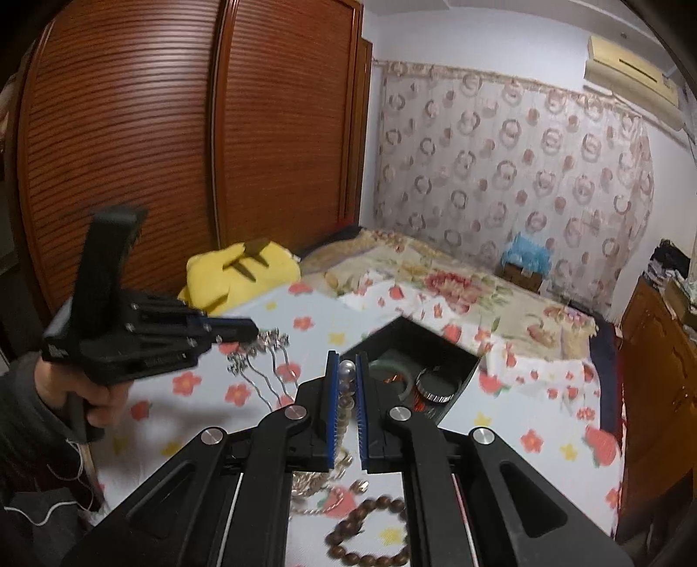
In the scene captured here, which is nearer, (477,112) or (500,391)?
(500,391)

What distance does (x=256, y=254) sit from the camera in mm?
764

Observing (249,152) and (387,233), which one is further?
(387,233)

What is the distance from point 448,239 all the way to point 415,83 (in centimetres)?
135.4

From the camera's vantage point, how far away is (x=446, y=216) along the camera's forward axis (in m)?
1.980

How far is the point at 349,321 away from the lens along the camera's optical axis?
44.6 centimetres

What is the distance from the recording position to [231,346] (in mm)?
377

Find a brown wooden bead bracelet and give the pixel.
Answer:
(370, 537)

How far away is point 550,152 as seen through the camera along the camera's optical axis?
1268 millimetres

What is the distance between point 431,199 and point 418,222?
0.773 ft

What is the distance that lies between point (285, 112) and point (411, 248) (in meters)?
0.929

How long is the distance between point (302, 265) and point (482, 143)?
1.603 metres

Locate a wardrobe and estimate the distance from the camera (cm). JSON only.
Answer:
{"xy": [195, 131], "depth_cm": 66.3}

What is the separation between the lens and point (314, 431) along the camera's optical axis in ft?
0.246

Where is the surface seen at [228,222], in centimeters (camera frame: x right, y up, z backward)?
(-43.4, 26.0, -88.3)

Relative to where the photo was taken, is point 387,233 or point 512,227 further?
point 512,227

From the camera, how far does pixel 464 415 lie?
28.8cm

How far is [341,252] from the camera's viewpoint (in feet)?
3.983

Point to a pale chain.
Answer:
[317, 483]

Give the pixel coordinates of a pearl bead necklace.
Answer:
[346, 391]

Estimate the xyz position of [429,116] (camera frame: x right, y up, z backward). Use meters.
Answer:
(0.643, 1.394, -1.694)
